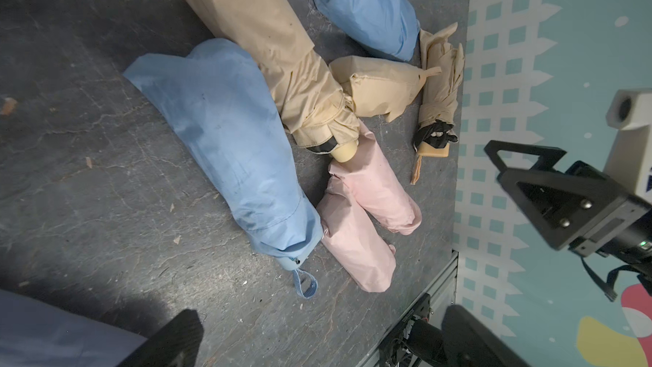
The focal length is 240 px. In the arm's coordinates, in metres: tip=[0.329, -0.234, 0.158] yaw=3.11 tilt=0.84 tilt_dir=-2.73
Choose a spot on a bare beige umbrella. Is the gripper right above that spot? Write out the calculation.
Bare beige umbrella: pixel (436, 133)
Spot straight below the gripper: (192, 236)
Offset right in the image ≈ 0.379 m
Offset up in the image ≈ 0.087 m
Image right, in the arm's axes = (cos(yaw), sin(yaw)) = (cos(3.11), sin(3.11)) = (-1.000, 0.032)
Image up, in the arm's axes = (-sin(yaw), cos(yaw)) = (-0.032, -1.000)
Move = offset right × image right + offset up × image up = 0.379 × (-1.000, 0.032) + 0.087 × (-0.032, -1.000) = (-0.382, -0.075) m
Target = tip + move = (0.329, -0.234) + (-0.382, -0.075) = (-0.053, -0.309) m
Length of the move = √((-0.382)² + (-0.075)²) = 0.389 m
Lined up (within 0.02 m)? 0.389 ≥ 0.02, so no
